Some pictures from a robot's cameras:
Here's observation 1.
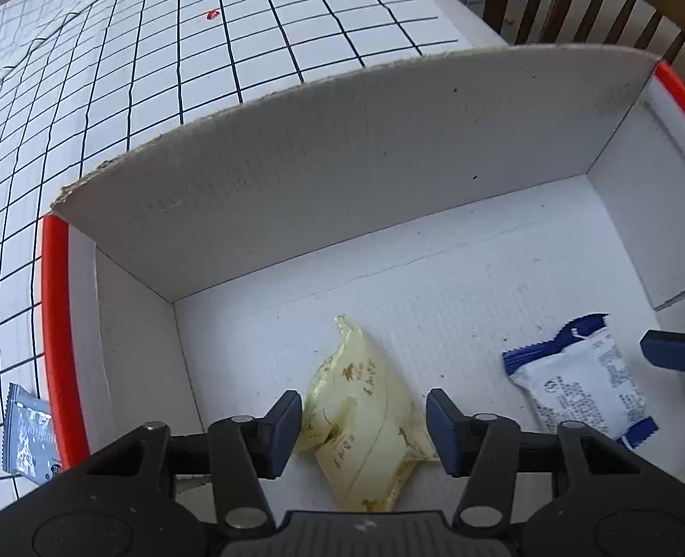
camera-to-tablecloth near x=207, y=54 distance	30.0cm
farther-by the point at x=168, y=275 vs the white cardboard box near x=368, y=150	3.0cm
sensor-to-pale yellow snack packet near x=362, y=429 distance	14.6cm
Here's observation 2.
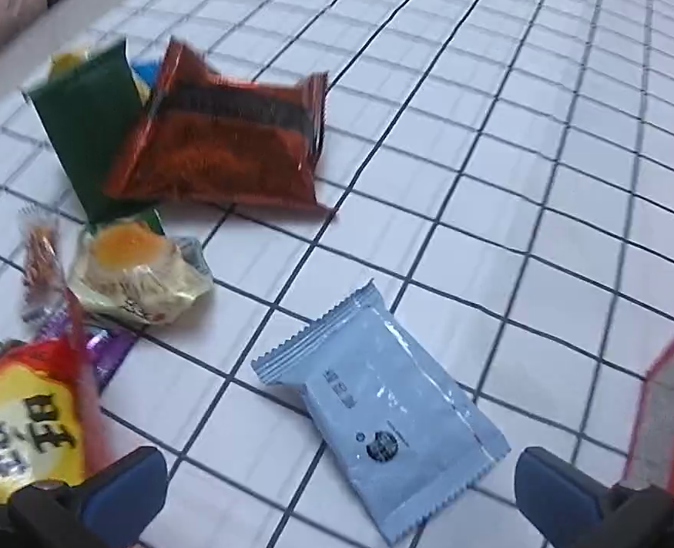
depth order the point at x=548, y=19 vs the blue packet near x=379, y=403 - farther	the point at x=548, y=19
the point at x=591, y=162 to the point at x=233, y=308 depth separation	5.7cm
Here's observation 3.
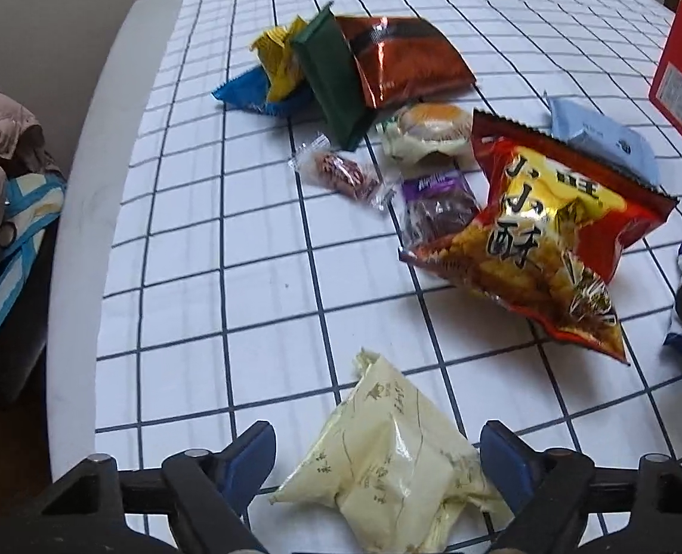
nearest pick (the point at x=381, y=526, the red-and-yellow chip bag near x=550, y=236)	the point at x=381, y=526
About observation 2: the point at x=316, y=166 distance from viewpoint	30.2cm
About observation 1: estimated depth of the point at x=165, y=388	16.9cm
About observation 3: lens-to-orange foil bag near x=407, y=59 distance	27.5cm
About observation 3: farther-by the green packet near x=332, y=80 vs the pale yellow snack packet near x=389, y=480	12.6cm
